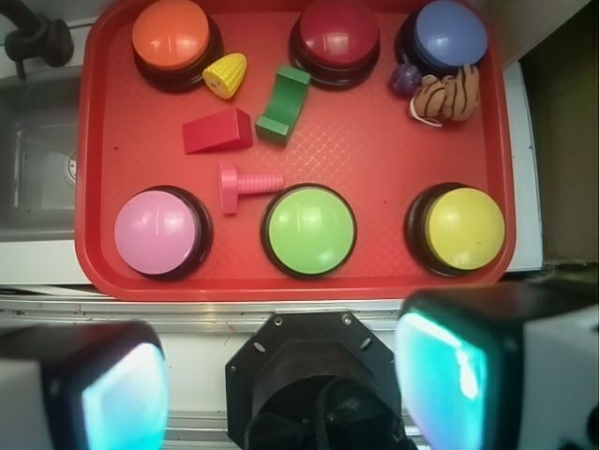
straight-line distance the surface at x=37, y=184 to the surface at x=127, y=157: 10 centimeters
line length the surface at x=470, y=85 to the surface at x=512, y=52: 8 centimeters
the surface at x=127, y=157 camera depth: 29 centimeters
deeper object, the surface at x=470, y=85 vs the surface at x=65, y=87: The surface at x=65, y=87
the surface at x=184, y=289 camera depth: 28 centimeters
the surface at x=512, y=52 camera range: 27 centimeters
